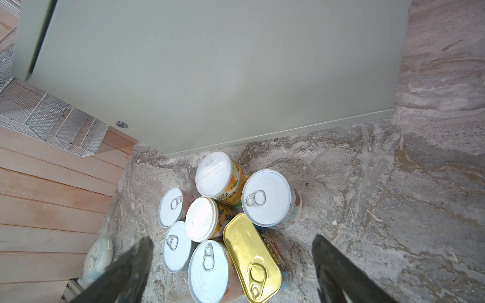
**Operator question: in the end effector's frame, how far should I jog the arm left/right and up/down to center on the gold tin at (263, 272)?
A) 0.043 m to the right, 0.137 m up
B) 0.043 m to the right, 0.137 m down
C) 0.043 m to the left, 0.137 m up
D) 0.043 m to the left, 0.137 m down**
B

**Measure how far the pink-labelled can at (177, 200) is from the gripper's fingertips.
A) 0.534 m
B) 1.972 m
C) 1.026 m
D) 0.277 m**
D

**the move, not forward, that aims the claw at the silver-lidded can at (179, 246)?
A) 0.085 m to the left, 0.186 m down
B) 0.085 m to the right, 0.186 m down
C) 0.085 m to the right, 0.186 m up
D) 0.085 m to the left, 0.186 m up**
A

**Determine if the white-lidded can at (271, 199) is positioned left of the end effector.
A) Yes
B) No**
B

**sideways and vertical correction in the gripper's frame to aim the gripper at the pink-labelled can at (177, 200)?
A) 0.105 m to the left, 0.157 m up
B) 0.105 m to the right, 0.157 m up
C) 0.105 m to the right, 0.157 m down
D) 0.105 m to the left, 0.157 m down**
D

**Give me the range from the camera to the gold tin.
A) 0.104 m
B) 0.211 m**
B

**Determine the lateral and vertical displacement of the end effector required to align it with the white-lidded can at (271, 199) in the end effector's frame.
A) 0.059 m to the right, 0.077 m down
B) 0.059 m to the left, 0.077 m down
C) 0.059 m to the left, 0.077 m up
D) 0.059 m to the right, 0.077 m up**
A

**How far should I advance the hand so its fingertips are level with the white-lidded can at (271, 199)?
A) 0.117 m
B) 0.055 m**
A

